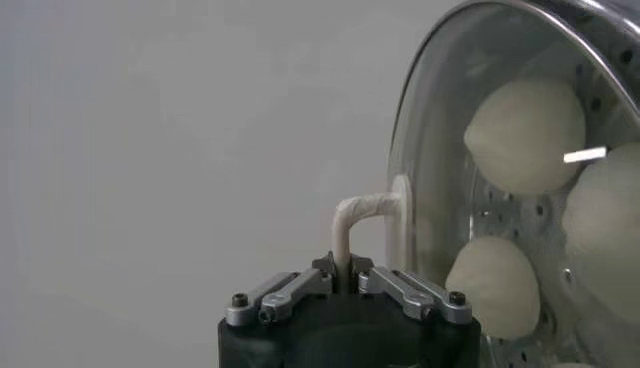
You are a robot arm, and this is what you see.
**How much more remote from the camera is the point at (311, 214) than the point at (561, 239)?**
29.8 cm.

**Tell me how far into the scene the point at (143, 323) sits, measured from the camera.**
47.1 cm.

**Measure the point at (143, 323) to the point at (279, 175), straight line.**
29.1 cm.

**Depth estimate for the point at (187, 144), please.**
51.4 cm.

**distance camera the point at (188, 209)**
49.8 cm.

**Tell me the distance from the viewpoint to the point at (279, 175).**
51.4 cm.

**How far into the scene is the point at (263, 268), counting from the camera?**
49.2 cm.

